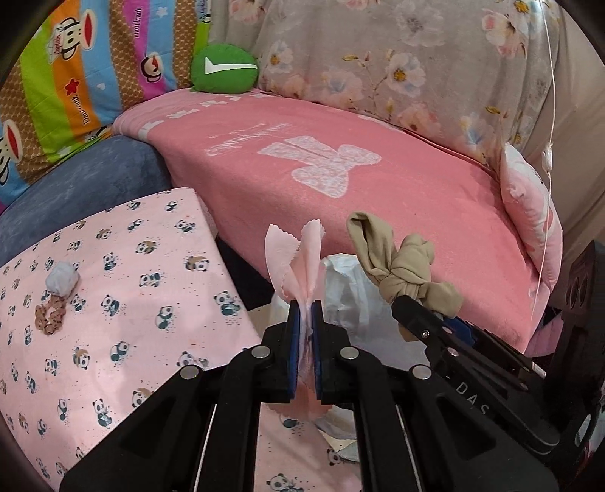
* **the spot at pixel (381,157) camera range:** 54.1 centimeters.
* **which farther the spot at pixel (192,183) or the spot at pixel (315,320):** The spot at pixel (192,183).
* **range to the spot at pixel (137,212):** 34.5 centimeters.
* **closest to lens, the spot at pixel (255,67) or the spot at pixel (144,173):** The spot at pixel (144,173).
